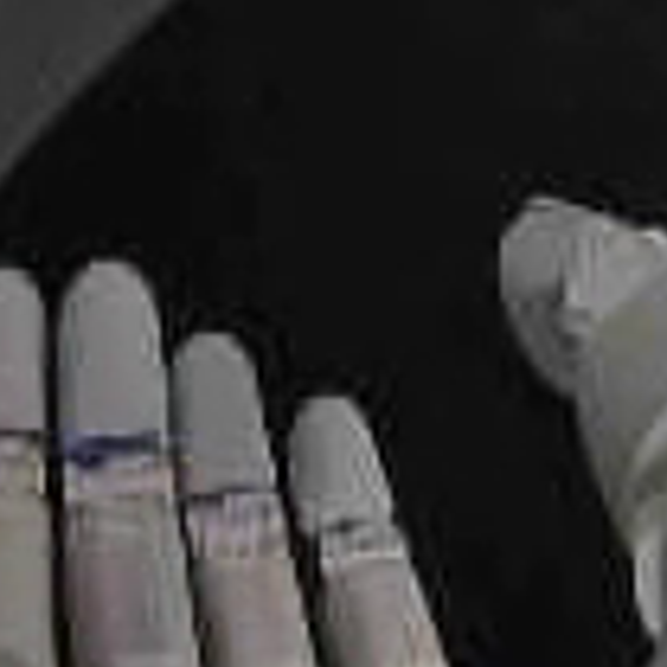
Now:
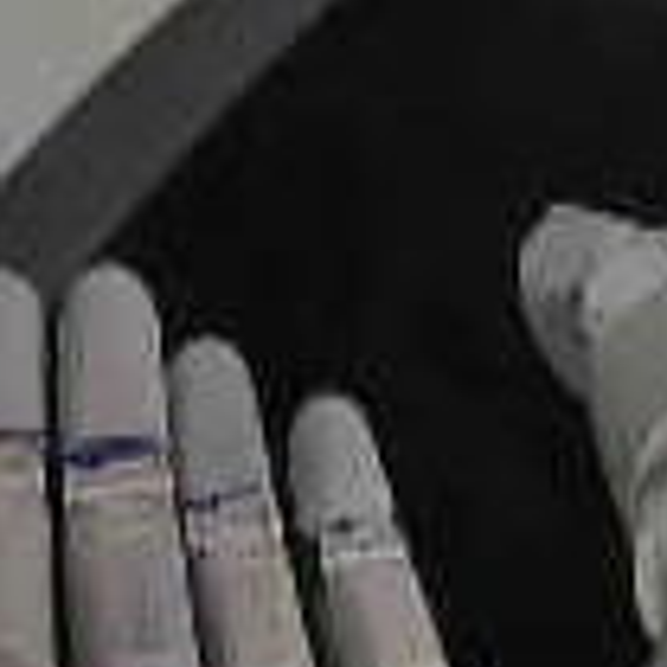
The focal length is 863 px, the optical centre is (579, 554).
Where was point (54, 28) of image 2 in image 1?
out of view
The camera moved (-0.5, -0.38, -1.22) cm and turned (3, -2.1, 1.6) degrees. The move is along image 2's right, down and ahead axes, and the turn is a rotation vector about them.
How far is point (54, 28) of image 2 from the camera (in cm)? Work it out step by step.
In image 1: out of view, so can't triangulate
Depth ≈ 13.7 cm
